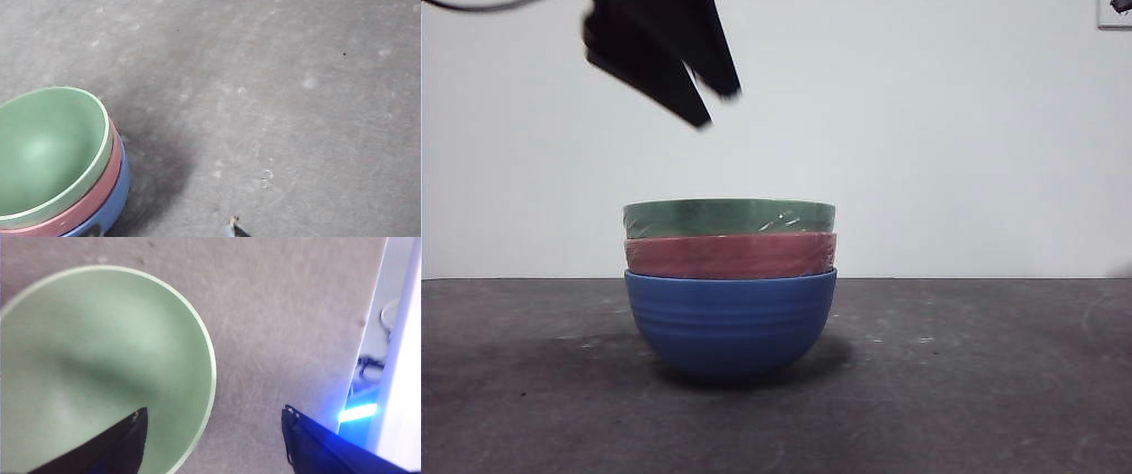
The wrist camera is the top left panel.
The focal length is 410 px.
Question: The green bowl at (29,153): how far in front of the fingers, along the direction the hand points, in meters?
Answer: It's 0.295 meters.

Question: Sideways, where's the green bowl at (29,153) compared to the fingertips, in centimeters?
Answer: 14.4 centimeters left, roughly.

